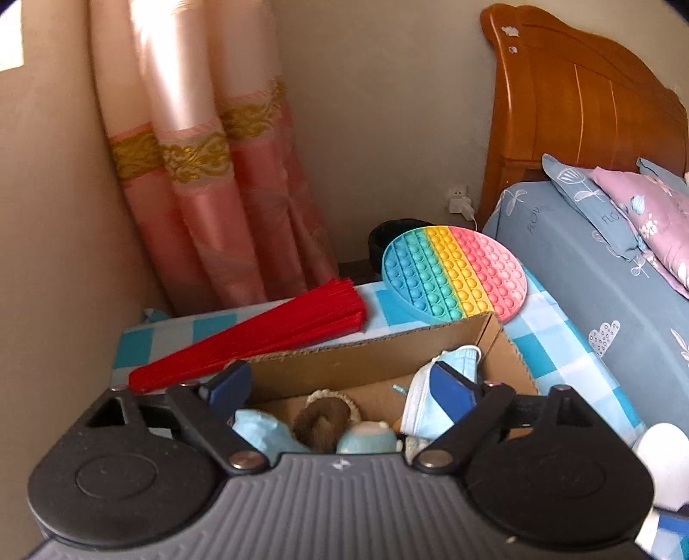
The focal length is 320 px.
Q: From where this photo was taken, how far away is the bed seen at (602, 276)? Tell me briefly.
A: The camera is 56.3 cm from the bed seen at (602, 276).
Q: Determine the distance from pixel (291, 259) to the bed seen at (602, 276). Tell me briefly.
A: The distance is about 70.1 cm.
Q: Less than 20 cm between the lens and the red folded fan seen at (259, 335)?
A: no
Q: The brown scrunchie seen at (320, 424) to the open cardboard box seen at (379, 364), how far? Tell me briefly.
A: About 7.2 cm, straight-line.
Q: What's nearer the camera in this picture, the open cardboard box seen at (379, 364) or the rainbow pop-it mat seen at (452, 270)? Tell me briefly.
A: The open cardboard box is in front.
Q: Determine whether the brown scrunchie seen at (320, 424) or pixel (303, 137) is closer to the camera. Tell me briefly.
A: The brown scrunchie seen at (320, 424) is nearer.
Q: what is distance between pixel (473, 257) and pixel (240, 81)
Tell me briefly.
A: They're about 39.3 cm apart.
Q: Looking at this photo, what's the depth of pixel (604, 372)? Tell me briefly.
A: I'd say 27.1 cm.
